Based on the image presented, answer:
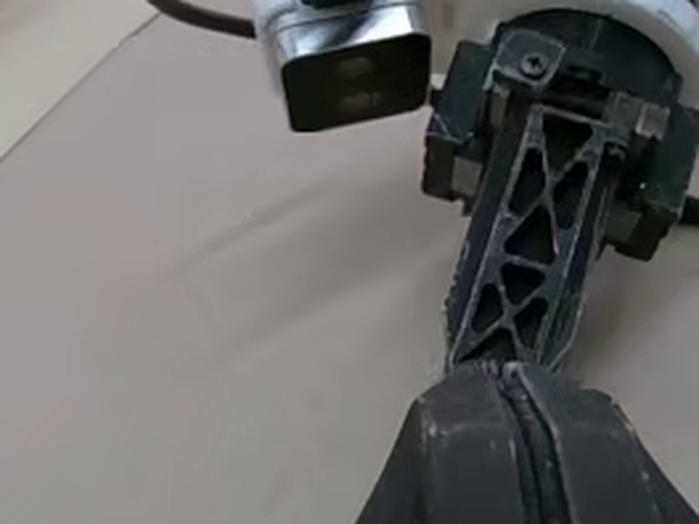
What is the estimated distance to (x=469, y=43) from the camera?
10.02 inches

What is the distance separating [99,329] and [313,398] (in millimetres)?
76

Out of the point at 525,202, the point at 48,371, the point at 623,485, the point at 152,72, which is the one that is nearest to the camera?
the point at 623,485

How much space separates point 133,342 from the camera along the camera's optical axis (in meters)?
0.305

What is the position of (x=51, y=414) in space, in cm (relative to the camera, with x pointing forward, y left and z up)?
(28.7, 8.1, -4.2)

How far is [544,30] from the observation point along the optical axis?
0.822 ft

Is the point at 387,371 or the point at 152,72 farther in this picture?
the point at 152,72

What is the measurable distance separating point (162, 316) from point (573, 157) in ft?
0.445

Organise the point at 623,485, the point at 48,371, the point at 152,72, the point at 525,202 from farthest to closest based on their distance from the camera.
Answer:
the point at 152,72, the point at 48,371, the point at 525,202, the point at 623,485

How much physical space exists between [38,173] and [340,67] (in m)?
0.177

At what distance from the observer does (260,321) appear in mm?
301

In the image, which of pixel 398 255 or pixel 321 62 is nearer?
pixel 321 62

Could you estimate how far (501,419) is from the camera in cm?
7.8

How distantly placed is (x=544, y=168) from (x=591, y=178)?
11mm

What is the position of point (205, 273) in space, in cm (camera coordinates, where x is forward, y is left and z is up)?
(32.4, 4.4, -0.4)

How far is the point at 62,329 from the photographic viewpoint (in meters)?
0.315

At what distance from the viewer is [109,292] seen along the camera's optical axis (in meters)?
0.325

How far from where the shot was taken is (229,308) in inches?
12.17

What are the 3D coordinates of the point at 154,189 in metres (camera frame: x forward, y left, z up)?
(0.366, 0.066, 0.024)

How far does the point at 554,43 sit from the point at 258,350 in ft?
0.381

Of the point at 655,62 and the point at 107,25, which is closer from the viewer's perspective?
the point at 655,62

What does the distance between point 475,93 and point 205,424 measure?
0.109 meters

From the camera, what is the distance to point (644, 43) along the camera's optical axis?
250 millimetres
